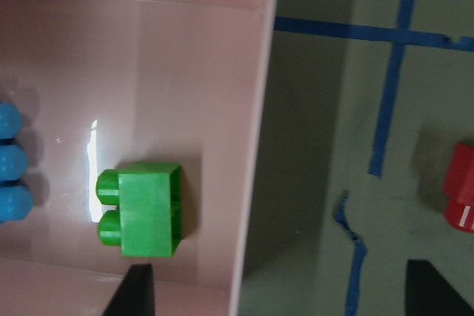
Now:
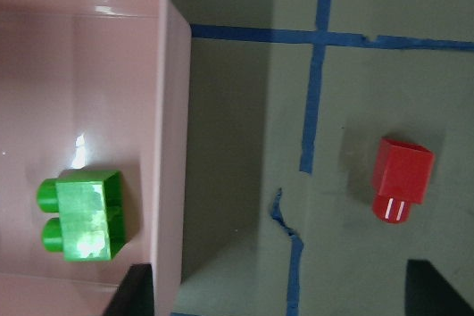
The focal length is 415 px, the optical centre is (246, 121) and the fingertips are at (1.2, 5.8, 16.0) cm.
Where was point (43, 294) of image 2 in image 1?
[95, 289]
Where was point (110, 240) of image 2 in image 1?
[172, 237]
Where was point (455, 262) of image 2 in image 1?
out of view
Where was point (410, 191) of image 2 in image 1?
out of view
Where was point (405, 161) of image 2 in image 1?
out of view
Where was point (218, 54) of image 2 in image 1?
[291, 47]
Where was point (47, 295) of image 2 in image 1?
[100, 290]
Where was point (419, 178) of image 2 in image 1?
out of view
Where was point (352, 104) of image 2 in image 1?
[429, 108]
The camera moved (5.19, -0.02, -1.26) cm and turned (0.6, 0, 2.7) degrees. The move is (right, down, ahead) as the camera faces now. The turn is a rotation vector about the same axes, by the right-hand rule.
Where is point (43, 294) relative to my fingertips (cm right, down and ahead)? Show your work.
In image 1: (95, 289)
Lens distortion: small
Without the rotation = (95, 289) rotated by (-0.6, 0, -2.7) degrees = (103, 301)
Parallax in x = 103 − 43 = 60 px
Pixels from centre = 103 − 246 = -143 px
Depth = (focal length × move right − pixels from centre × move ahead) ÷ parallax = (415 × 5.19 − (-143) × (-1.26)) ÷ 60 = (2153.85 − 180.18) ÷ 60 = 1973.67 ÷ 60 = 32.9 cm
Right of the camera = (x − centre x) × depth ÷ focal length = (43 − 246) × 32.9 ÷ 415 = -16.1 cm
Down from the camera = (y − centre y) × depth ÷ focal length = (294 − 121) × 32.9 ÷ 415 = 13.7 cm
Offset = (right, down, depth) − fingertips = (-16.1, 13.7, 32.9) − (1.2, 5.8, 16.0) = (-17.3, 7.9, 16.9) cm
Is that point where the fingertips would close? no
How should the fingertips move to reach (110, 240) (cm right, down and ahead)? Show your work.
In image 1: (172, 237)
Lens distortion: small
Without the rotation = (172, 237) rotated by (-0.6, 0, -2.7) degrees = (177, 245)
Parallax in x = 177 − 110 = 67 px
Pixels from centre = 177 − 246 = -69 px
Depth = (focal length × move right − pixels from centre × move ahead) ÷ parallax = (415 × 5.19 − (-69) × (-1.26)) ÷ 67 = (2153.85 − 86.94) ÷ 67 = 2066.91 ÷ 67 = 30.8 cm
Right of the camera = (x − centre x) × depth ÷ focal length = (110 − 246) × 30.8 ÷ 415 = -10.1 cm
Down from the camera = (y − centre y) × depth ÷ focal length = (240 − 121) × 30.8 ÷ 415 = 8.8 cm
Offset = (right, down, depth) − fingertips = (-10.1, 8.8, 30.8) − (1.2, 5.8, 16.0) = (-11.3, 3.0, 14.8) cm
Is that point where the fingertips would close? no
